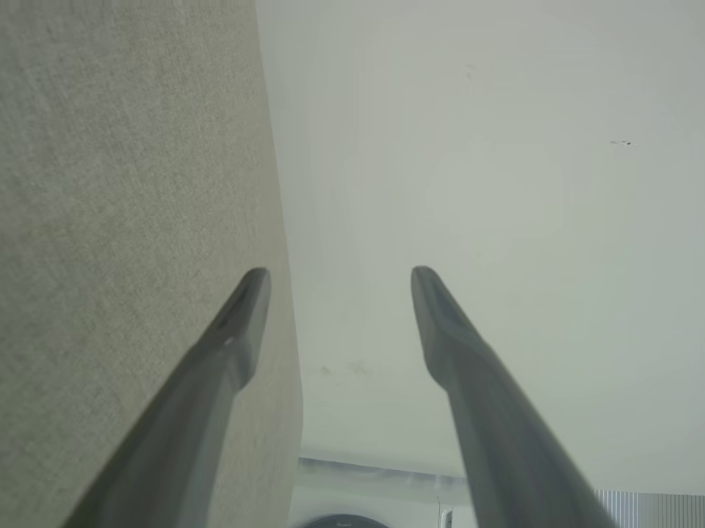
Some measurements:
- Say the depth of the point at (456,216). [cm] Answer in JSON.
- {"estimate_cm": 65.9}
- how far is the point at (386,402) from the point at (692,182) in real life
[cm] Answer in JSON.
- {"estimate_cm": 84.4}
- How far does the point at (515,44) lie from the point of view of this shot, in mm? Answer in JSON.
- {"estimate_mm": 489}
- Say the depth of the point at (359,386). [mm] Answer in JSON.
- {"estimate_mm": 989}
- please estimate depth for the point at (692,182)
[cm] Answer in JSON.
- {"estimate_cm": 57.4}
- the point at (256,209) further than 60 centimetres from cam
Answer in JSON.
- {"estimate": false}
